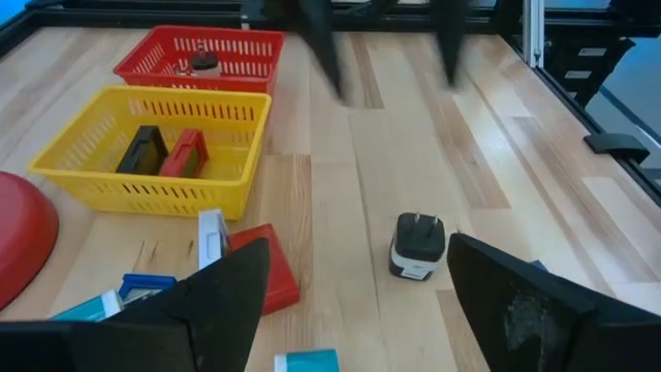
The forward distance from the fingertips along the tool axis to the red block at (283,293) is 3.3 inches.
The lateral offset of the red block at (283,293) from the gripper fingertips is 1.7 inches left.
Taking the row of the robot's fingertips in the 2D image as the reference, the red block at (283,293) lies below it.
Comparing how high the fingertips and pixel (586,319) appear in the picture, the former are higher.
